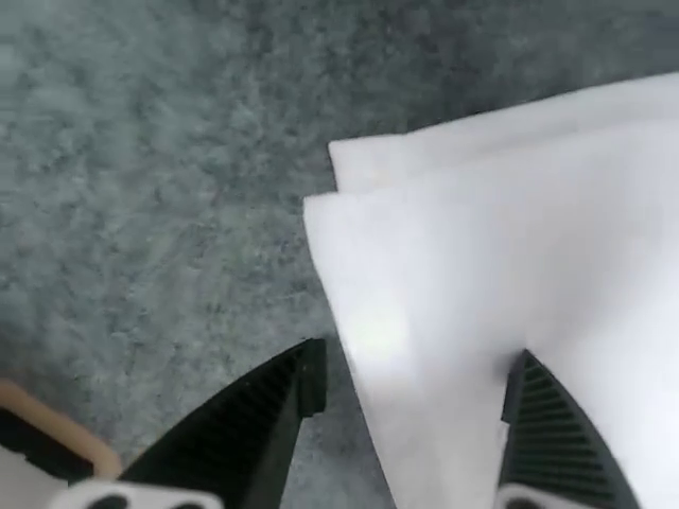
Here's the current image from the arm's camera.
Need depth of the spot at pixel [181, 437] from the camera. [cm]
About 8.8 cm from the camera.

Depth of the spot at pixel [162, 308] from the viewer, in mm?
Depth: 131 mm.

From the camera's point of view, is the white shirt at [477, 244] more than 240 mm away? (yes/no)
no

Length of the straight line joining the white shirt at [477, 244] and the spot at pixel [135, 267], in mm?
Around 88 mm, point to point.

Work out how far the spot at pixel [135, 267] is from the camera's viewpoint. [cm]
Around 12.5 cm.

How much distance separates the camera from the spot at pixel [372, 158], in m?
The spot at pixel [372, 158] sits about 0.110 m away.

